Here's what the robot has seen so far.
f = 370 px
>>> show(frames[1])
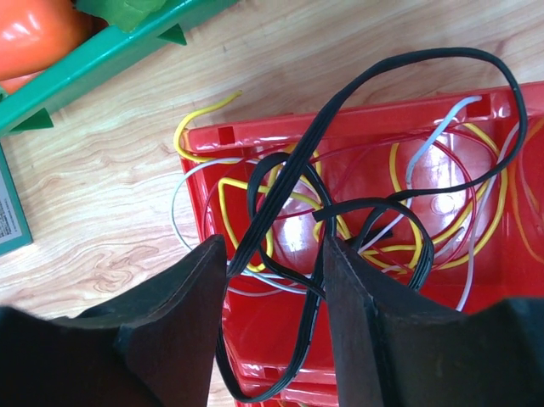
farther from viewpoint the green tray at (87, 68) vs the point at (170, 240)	the point at (170, 240)
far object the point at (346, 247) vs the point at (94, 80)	the point at (94, 80)
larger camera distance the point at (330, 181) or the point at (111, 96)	the point at (111, 96)
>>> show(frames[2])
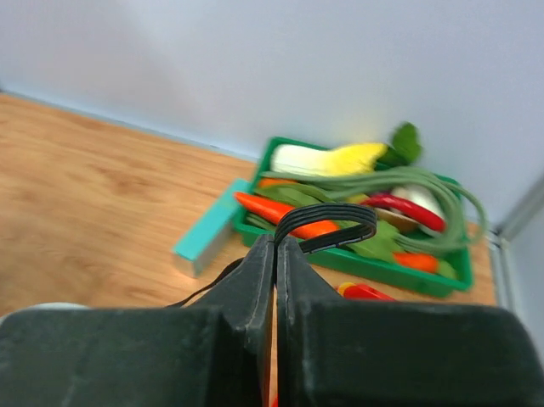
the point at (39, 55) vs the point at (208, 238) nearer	the point at (208, 238)
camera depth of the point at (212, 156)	76.1cm
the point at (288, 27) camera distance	58.5cm
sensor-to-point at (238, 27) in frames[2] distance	60.8cm
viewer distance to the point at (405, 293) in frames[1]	8.8cm
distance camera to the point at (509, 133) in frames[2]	59.7cm
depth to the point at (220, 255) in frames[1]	13.3cm
